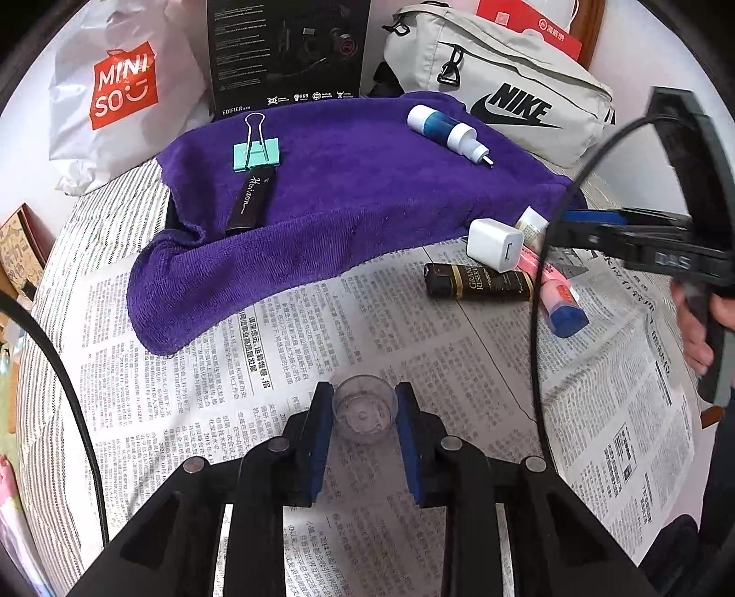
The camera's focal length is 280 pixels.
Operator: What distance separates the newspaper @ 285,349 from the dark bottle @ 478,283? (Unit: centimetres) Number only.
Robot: 11.5
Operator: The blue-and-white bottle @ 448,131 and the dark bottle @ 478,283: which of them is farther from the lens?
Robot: blue-and-white bottle
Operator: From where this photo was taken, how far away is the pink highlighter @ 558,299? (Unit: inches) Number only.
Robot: 5.7
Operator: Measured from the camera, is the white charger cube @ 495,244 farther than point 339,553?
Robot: Yep.
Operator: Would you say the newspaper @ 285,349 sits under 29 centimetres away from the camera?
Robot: Yep.
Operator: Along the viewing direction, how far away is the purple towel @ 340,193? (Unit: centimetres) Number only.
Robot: 19.6
